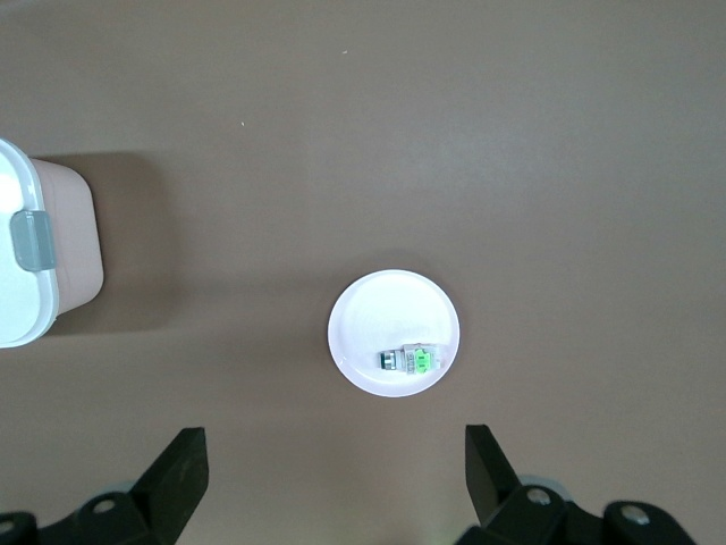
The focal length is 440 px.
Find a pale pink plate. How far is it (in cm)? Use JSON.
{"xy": [387, 311], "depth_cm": 62.4}
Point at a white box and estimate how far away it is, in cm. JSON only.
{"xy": [16, 307], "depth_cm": 48.5}
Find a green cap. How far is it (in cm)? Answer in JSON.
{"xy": [408, 362], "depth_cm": 61.2}
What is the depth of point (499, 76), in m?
0.578
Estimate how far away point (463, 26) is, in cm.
57.1
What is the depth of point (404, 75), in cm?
58.3
